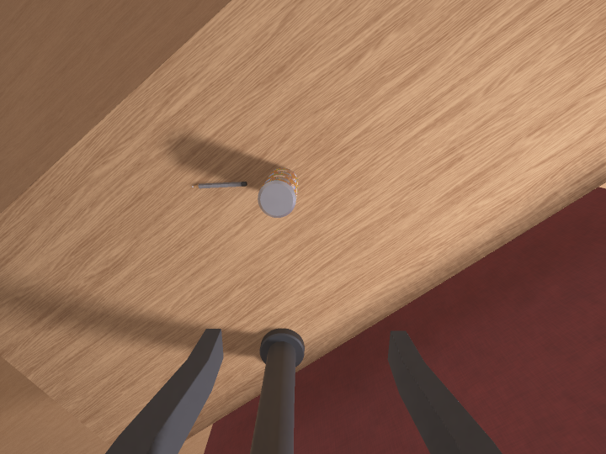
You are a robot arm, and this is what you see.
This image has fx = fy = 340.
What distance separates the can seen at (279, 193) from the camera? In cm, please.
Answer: Approximately 45.8 cm
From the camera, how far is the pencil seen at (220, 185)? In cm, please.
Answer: Approximately 58.3 cm
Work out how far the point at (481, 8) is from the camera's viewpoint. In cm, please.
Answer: Approximately 50.5 cm
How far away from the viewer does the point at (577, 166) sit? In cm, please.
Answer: Approximately 57.4 cm
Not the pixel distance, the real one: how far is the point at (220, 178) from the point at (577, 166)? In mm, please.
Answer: Approximately 611 mm
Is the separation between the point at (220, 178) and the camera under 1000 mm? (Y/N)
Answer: Y
